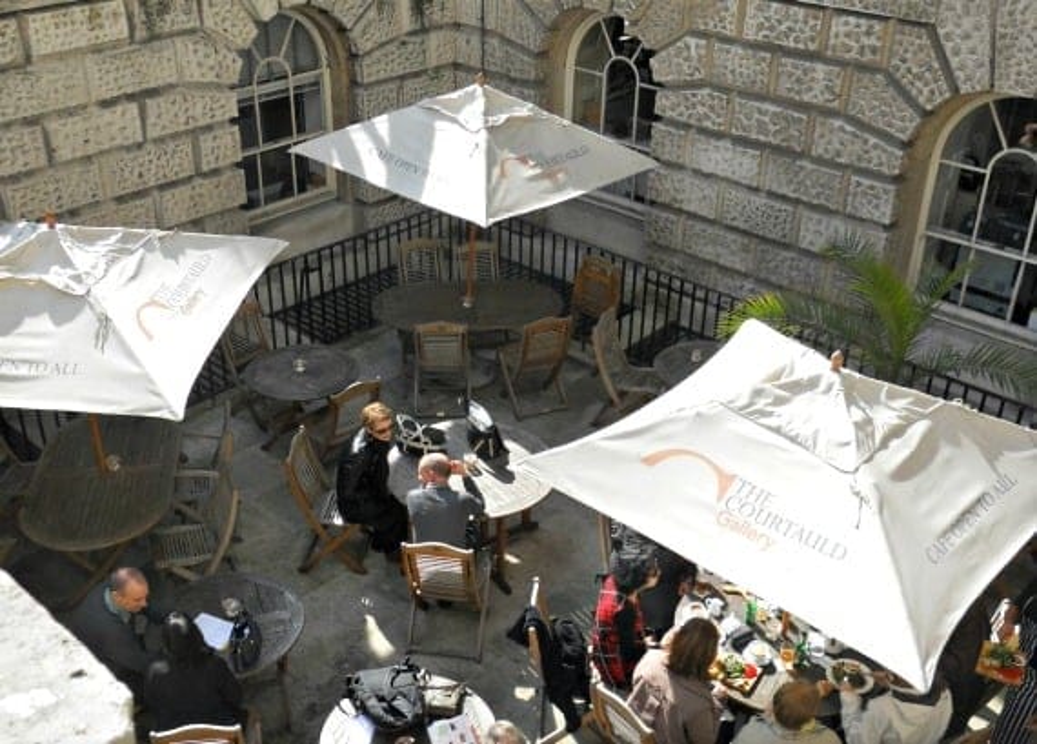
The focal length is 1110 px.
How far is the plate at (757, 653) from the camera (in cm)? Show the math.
Edge pixels: (743, 649), (774, 661)
True size ≈ 20.0 cm
Size in pixels = sqrt((774 - 743)^2 + (661 - 649)^2) = 33 px
Distance from the camera = focal length * true size / size in pixels = 1110 * 20.0 / 33 = 672.7 cm
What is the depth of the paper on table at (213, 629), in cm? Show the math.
Edge pixels: (193, 620), (231, 633)
True size ≈ 24.6 cm
Size in pixels = sqrt((231 - 193)^2 + (633 - 620)^2) = 40 px
Distance from the camera = focal length * true size / size in pixels = 1110 * 24.6 / 40 = 682.6 cm
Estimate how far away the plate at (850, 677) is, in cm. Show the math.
Edge pixels: (826, 669), (874, 681)
True size ≈ 29.3 cm
Size in pixels = sqrt((874 - 826)^2 + (681 - 669)^2) = 49 px
Distance from the camera = focal length * true size / size in pixels = 1110 * 29.3 / 49 = 663.7 cm
